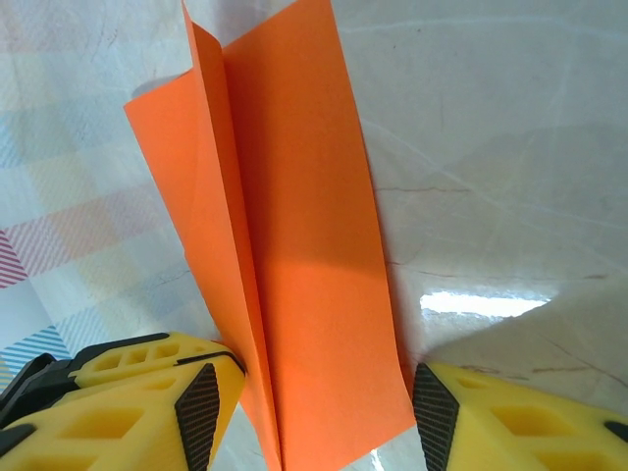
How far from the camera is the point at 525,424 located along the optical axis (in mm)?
69

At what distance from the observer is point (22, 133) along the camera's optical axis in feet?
0.859

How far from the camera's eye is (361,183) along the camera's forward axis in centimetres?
8.2

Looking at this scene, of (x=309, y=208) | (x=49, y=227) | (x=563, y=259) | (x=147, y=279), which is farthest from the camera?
(x=49, y=227)

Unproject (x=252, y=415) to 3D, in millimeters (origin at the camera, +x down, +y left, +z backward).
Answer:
(79, 25, -170)

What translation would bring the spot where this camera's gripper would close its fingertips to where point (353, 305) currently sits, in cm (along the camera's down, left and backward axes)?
(-1.8, -1.0, -0.4)

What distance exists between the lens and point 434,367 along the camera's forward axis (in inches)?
3.29

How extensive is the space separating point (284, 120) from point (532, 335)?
0.067m

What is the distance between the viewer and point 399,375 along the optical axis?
96 mm

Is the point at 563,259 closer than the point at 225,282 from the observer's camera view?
Yes

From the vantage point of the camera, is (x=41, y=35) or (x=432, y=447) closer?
(x=432, y=447)

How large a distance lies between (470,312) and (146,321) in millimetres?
210

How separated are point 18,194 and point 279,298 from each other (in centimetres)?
37.4

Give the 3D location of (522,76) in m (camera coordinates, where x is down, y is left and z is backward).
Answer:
(-0.023, -0.031, -0.055)

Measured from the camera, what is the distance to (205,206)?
0.127 m

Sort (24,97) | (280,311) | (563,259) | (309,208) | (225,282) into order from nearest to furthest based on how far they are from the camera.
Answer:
1. (563,259)
2. (309,208)
3. (280,311)
4. (225,282)
5. (24,97)

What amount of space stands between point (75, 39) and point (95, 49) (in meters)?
0.017

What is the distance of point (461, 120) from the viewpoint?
0.063 m

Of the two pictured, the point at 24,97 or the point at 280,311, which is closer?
the point at 280,311

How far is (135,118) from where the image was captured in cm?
13.6

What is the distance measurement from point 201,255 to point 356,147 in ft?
0.279

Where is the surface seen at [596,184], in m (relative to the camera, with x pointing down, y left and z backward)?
(-0.007, -0.041, -0.054)

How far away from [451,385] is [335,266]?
37 millimetres

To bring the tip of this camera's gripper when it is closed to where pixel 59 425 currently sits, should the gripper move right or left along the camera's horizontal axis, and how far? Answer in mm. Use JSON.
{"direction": "left", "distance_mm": 43}

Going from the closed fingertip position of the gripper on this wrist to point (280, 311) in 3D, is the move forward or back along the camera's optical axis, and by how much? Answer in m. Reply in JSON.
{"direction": "forward", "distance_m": 0.025}

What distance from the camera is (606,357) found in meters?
0.063

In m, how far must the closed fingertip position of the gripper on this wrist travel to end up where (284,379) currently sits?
0.043
